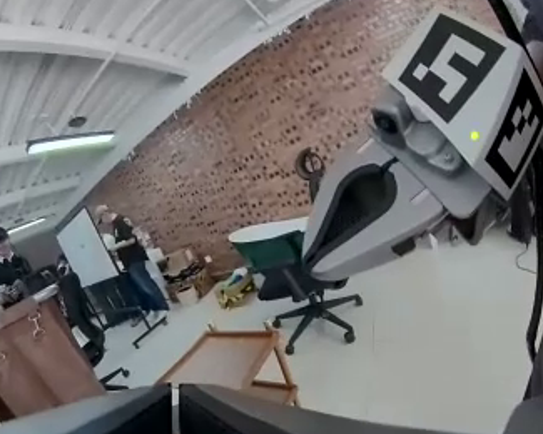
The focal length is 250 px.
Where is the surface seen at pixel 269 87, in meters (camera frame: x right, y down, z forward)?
(0.044, -1.413, 2.786)

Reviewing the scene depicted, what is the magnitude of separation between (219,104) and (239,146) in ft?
1.847

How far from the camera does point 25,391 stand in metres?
0.301

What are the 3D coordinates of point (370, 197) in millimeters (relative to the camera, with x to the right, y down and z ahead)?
(76, -16, 206)

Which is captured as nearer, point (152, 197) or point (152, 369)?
point (152, 369)

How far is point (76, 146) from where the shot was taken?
2.356 meters

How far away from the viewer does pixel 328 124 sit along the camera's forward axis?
2.737 meters

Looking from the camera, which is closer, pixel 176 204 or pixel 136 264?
pixel 136 264

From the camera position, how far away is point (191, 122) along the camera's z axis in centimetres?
312.3

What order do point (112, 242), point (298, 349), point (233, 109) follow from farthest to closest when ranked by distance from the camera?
point (233, 109), point (112, 242), point (298, 349)

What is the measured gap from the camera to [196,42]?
2.616 meters

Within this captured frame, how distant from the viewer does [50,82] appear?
1725mm

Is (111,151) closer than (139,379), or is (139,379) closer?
(139,379)

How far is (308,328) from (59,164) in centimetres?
423.5

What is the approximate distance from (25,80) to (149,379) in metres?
2.919

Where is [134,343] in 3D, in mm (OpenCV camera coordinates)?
(-1422, 1374, 2221)

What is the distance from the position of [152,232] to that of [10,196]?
2631mm

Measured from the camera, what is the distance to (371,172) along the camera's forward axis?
0.641 feet

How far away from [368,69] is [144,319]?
11.842 feet

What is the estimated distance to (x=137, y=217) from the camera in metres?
3.746

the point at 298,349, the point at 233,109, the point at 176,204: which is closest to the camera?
the point at 298,349

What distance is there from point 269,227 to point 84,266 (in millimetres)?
2363

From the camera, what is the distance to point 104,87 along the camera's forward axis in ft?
7.797
